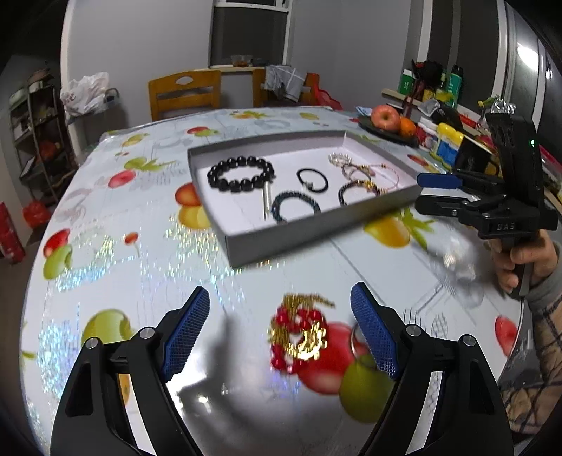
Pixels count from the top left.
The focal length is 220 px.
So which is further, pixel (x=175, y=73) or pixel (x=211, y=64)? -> pixel (x=211, y=64)
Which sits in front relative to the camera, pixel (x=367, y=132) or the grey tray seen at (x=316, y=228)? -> grey tray seen at (x=316, y=228)
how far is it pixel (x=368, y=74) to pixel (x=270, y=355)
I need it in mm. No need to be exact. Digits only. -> 1469
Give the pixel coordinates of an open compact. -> Not in frame
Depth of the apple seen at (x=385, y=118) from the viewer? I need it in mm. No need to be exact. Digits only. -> 478
